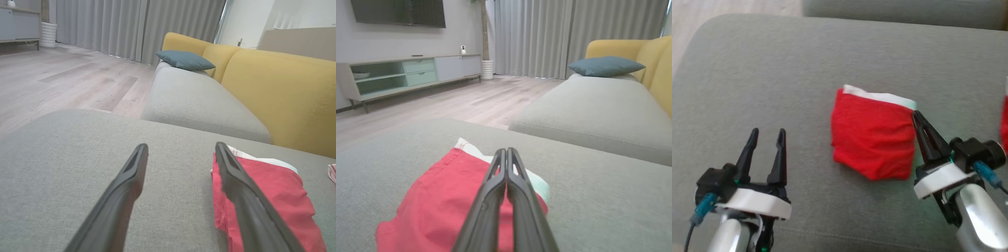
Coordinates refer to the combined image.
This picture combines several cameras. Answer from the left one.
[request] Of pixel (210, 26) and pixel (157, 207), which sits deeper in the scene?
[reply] Pixel (210, 26)
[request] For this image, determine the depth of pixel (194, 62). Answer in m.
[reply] 1.67 m
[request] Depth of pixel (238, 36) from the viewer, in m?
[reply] 2.25 m
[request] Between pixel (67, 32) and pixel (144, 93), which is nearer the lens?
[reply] Pixel (144, 93)
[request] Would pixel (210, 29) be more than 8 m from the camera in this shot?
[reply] No
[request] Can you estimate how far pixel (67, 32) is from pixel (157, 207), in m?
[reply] 4.18 m
